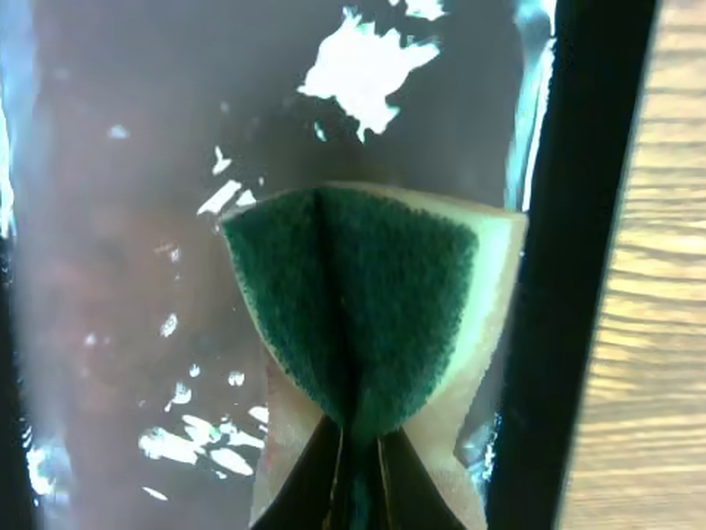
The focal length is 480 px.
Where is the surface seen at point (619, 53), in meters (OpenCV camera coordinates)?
(0.072, -0.057, 0.127)

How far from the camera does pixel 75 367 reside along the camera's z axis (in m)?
0.166

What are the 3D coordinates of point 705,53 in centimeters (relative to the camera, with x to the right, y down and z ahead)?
(12.1, -7.2, 16.0)

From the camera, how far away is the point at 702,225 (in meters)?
0.176

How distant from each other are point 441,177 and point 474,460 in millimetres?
112

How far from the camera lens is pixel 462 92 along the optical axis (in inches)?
6.09

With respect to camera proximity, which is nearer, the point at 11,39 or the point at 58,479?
the point at 11,39

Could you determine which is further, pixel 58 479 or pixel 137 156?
pixel 58 479

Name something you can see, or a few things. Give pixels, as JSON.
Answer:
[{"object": "folded sponge", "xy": [362, 280]}]

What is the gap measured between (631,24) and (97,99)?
0.153 metres

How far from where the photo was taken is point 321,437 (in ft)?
0.263

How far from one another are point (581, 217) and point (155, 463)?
0.172 metres

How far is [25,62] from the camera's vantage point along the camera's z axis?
14.1cm

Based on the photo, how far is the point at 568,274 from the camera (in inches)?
5.84

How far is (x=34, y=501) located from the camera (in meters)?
0.176

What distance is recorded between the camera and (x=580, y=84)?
0.472ft

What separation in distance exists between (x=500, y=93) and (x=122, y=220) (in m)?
0.130

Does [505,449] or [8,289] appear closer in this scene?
[8,289]
